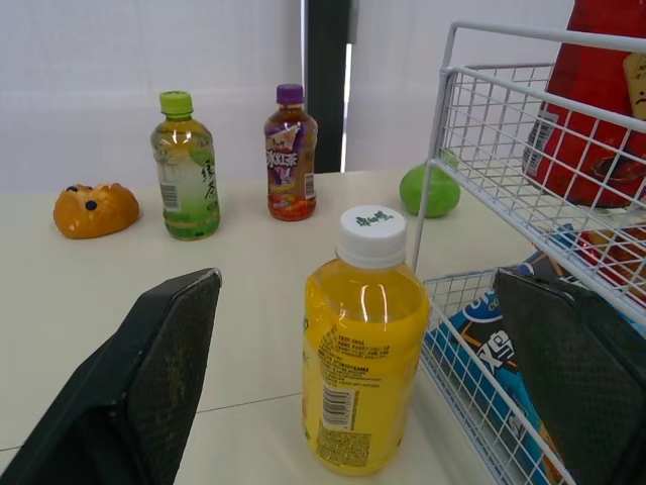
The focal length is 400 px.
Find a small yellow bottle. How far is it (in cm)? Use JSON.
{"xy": [365, 343], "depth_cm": 17.3}
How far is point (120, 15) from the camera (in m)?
0.588
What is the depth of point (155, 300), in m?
0.074
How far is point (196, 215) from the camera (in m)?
0.443
